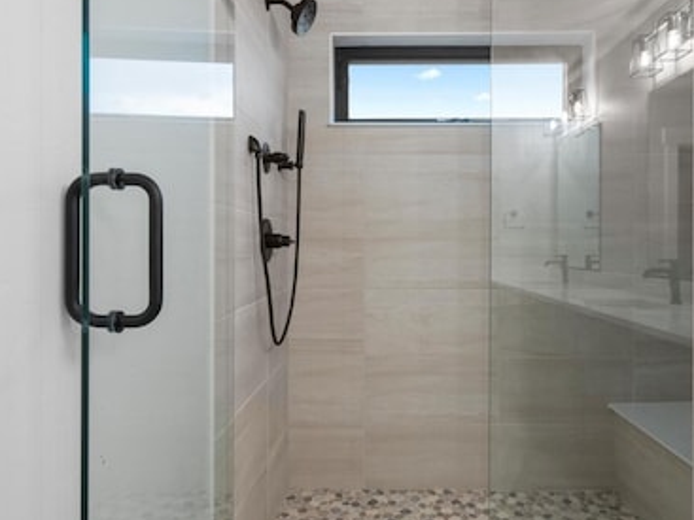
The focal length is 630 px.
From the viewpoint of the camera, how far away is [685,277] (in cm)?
163

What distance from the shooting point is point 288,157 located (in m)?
2.53

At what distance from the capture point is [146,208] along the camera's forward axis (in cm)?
107

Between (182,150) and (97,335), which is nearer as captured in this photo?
(97,335)

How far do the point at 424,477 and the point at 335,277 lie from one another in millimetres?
977

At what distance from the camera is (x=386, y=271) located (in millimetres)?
2818

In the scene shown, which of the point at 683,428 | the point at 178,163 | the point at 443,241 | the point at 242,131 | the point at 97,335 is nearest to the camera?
the point at 97,335

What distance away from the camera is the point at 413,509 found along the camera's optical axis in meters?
2.59

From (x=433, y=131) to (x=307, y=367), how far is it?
120 centimetres

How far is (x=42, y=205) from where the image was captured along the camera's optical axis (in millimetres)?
928

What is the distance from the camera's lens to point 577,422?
177 cm

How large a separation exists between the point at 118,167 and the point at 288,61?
6.60ft

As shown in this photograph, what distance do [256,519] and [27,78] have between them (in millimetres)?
1699

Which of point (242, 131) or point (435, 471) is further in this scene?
point (435, 471)

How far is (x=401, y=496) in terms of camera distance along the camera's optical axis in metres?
2.75

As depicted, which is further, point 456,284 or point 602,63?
point 456,284

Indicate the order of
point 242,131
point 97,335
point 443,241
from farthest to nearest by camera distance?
point 443,241 → point 242,131 → point 97,335

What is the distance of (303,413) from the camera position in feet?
9.33

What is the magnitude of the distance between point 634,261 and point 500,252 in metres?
0.36

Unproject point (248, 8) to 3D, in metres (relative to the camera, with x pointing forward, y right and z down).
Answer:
(2.01, -0.31, -0.80)

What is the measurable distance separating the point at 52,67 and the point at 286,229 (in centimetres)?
180

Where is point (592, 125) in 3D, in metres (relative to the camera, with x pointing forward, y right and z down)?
(1.72, 0.68, -0.37)

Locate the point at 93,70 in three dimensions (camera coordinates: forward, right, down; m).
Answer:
(0.84, -0.33, -0.25)
